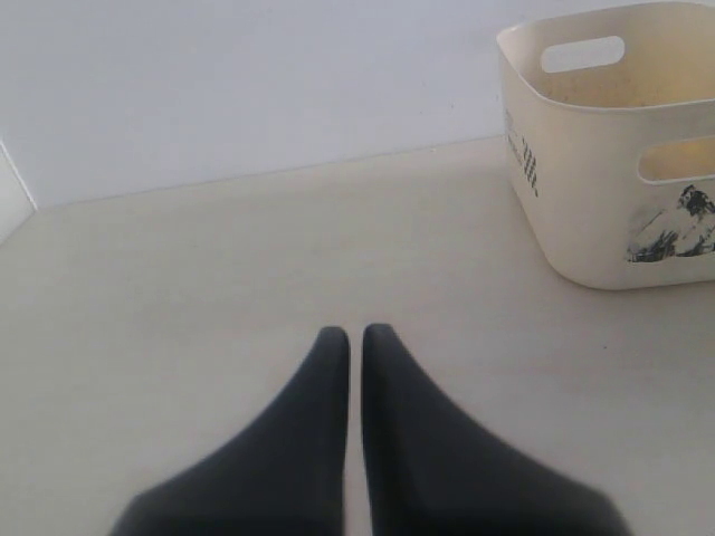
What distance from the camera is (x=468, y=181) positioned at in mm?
594

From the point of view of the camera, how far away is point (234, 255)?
0.548 meters

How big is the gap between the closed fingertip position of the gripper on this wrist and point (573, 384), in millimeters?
268

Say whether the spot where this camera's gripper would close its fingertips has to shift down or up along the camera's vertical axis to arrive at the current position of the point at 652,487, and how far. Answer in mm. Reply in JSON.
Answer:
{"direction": "down", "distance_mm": 93}

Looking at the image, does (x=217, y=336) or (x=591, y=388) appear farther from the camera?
(x=217, y=336)

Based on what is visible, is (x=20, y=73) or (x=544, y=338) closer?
(x=544, y=338)

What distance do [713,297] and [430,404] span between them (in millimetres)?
381

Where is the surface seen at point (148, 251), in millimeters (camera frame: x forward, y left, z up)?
(586, 220, -9)

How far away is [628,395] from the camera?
0.330 meters

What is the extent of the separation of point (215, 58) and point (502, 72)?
33.1 centimetres

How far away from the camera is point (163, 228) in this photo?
24.62 inches

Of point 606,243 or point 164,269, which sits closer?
point 606,243

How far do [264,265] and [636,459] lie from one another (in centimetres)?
34.0

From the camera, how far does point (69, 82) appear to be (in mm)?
645

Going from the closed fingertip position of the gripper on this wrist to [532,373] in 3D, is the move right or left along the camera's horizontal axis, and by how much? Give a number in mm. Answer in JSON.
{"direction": "right", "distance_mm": 113}

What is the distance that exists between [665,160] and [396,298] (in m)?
0.272

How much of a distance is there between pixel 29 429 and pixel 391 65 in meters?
0.495

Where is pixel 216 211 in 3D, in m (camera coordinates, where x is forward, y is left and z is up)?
(0.637, 0.161, 0.037)

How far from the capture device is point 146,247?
0.594 meters

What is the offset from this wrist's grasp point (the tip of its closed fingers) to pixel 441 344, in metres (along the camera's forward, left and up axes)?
(0.274, -0.060, -0.041)

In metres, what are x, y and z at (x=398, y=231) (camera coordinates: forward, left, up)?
(0.532, -0.042, 0.011)

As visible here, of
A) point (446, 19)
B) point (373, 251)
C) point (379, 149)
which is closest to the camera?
point (373, 251)

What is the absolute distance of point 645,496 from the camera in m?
0.280

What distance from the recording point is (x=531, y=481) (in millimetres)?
64

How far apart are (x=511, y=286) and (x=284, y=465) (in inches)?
15.34

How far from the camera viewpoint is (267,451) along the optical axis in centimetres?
7.0

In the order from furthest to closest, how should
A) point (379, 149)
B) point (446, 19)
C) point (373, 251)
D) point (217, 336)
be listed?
point (379, 149), point (446, 19), point (373, 251), point (217, 336)
